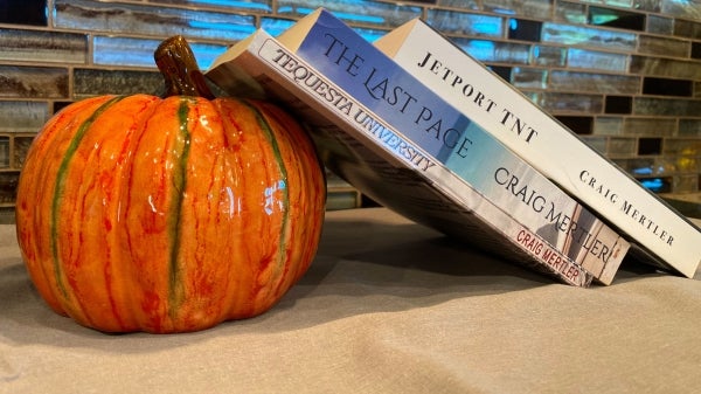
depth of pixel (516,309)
54.4 centimetres.
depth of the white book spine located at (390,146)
53.0 centimetres.
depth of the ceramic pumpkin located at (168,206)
49.6 centimetres.
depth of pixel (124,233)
49.8 centimetres.
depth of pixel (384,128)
53.0 centimetres.
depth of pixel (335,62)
52.7 centimetres.
